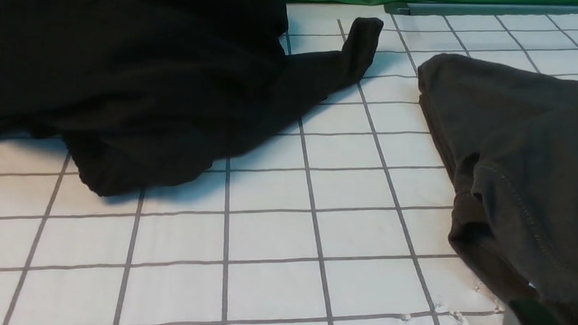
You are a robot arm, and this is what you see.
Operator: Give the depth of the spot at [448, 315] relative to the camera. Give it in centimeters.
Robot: 30.0 centimeters
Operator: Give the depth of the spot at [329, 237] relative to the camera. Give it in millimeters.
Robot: 344 millimeters
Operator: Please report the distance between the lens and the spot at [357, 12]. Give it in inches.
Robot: 23.4 inches
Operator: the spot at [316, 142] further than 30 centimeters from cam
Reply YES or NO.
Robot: YES
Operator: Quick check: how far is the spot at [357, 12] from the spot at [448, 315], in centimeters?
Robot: 36.1 centimeters
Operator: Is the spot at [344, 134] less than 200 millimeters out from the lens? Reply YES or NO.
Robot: NO
